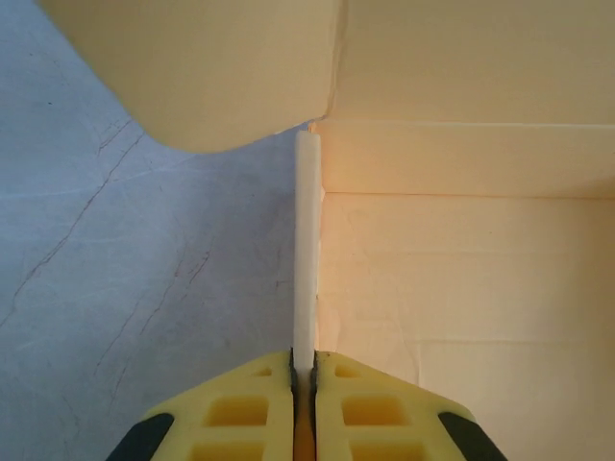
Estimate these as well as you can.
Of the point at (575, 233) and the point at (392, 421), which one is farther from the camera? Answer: The point at (575, 233)
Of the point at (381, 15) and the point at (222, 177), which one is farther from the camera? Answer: The point at (222, 177)
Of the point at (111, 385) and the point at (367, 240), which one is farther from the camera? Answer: The point at (367, 240)
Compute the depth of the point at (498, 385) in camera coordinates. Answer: Approximately 11.9 centimetres
